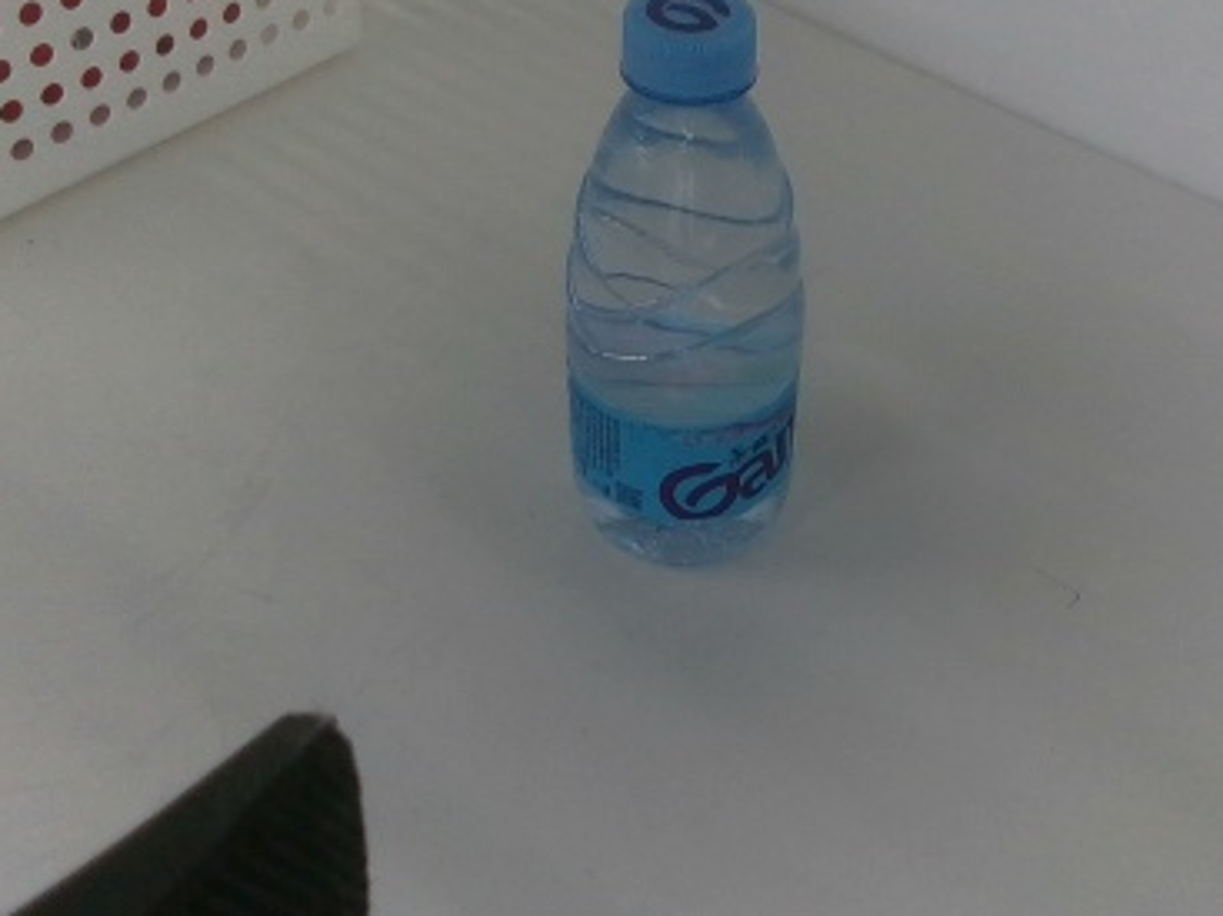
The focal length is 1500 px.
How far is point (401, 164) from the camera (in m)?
0.580
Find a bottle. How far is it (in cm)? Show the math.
Location: (688, 258)
Opposite edges: (568, 276), (798, 276)
Size in the image = 798 − 568 = 230 px
Physical size ≈ 5.9 cm
Distance = focal length × physical size ÷ size in the image = 1500 × 5.9 ÷ 230 = 38.5 cm
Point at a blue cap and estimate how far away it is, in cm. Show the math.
Location: (688, 64)
Opposite edges: (624, 43), (754, 43)
Size in the image = 754 − 624 = 130 px
Physical size ≈ 3.0 cm
Distance = focal length × physical size ÷ size in the image = 1500 × 3.0 ÷ 130 = 34.6 cm
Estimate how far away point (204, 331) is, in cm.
50.7
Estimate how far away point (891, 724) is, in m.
0.410
